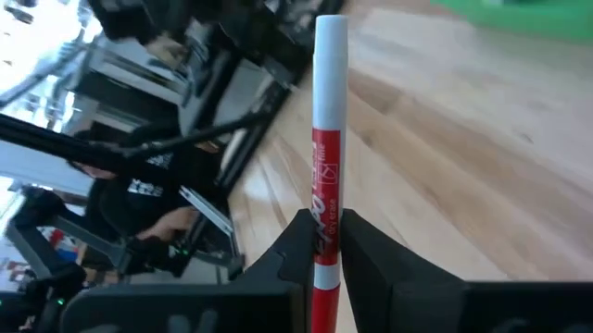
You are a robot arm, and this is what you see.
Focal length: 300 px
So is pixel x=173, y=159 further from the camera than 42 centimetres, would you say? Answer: Yes
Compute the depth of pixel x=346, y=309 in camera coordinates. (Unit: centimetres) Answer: Approximately 32.7 centimetres
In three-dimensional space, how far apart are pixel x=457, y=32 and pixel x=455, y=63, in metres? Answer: Approximately 0.041 metres
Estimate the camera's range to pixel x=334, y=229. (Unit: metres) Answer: Approximately 0.098 metres
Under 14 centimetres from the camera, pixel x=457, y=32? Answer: No
